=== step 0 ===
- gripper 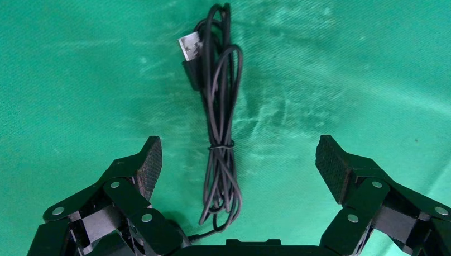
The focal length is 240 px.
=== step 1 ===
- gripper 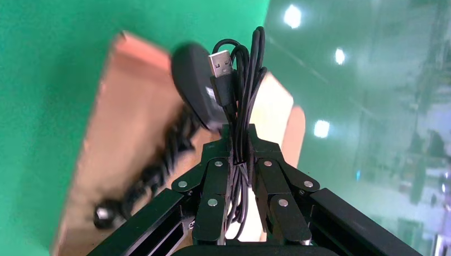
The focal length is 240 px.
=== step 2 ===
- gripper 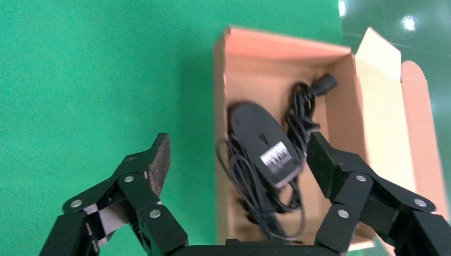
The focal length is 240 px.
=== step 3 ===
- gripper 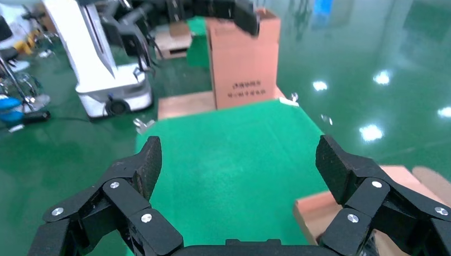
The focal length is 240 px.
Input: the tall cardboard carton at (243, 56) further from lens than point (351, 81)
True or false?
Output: false
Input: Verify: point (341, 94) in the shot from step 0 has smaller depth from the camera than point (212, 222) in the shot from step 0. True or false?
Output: true
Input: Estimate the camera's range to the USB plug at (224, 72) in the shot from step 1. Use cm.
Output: It's roughly 13.3 cm from the lens.
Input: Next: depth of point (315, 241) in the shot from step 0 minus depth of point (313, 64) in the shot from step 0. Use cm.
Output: Roughly 6.4 cm farther from the camera.
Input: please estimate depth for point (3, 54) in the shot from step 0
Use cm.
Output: The camera is 13.5 cm from point (3, 54) in the shot from step 0.
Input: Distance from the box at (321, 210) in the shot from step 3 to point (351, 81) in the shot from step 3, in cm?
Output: That's roughly 207.1 cm.
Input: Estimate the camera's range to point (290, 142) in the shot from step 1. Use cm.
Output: Maybe 51.1 cm.
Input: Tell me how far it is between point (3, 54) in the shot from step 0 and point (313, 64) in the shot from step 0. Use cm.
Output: The distance is about 18.2 cm.
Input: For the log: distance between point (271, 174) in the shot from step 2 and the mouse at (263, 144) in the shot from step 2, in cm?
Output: My estimate is 3.4 cm.
